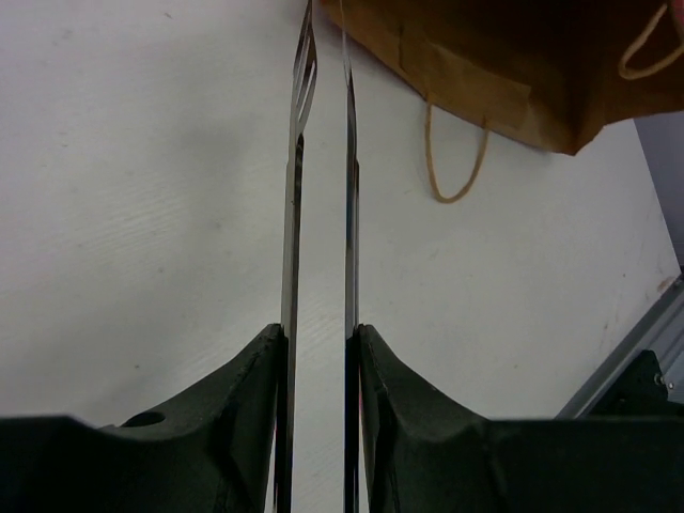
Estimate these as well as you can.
What distance separates the point at (x=382, y=250) from the camera?
=> 33.2 centimeters
In this picture, how far from the camera is the point at (x=213, y=320)?
=> 26.4 centimeters
quick q: the point at (x=465, y=355) farther from cam than the point at (x=538, y=269)? True or false?
=> false
Depth of the point at (x=616, y=286) from the viewer?
=> 50.1 centimeters
Is the point at (x=136, y=320) or the point at (x=451, y=100) the nearer one?
=> the point at (x=136, y=320)
